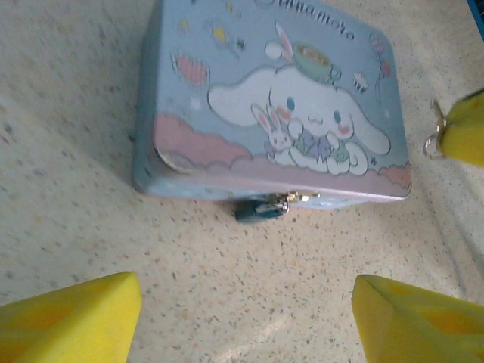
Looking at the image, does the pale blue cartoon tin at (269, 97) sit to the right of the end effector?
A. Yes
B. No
A.

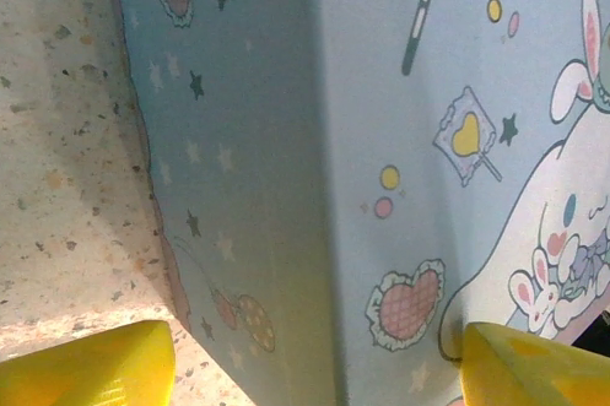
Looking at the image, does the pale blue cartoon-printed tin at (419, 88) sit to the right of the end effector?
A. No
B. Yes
B.

